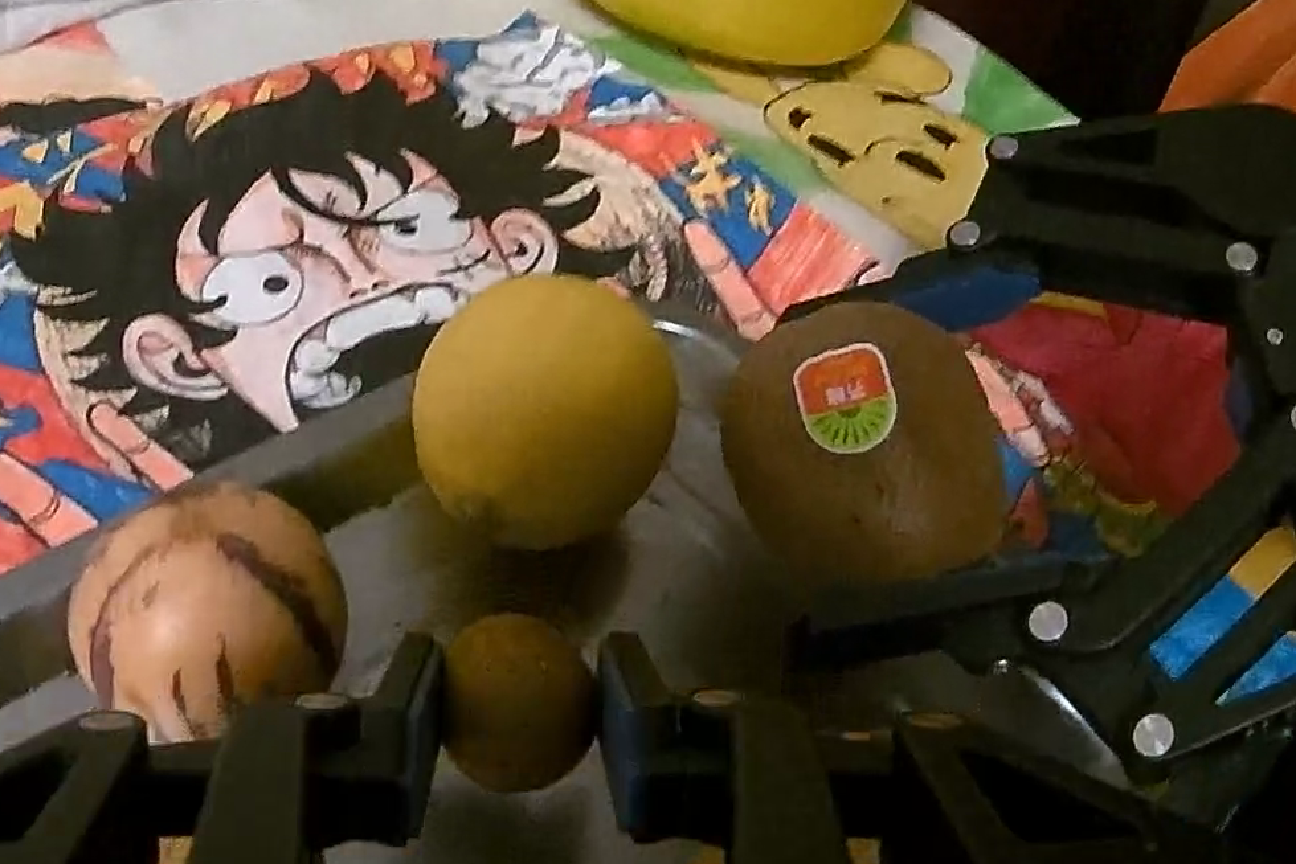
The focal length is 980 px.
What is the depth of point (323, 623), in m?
0.164
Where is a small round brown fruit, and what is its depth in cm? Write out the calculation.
Position in the image: (518, 754)
Endpoints: (519, 613), (519, 794)
Span in the image = 794 - 613 = 181 px
True span: about 2.9 cm
Depth = focal length * true span / span in the image = 980 * 2.9 / 181 = 15.7 cm
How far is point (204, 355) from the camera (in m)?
0.246
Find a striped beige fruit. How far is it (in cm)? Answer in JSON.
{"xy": [207, 615], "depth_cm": 14.9}
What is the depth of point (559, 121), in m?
0.347
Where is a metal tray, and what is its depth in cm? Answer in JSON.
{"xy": [299, 450], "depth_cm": 21.4}
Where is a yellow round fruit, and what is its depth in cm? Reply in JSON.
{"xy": [544, 410], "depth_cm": 19.3}
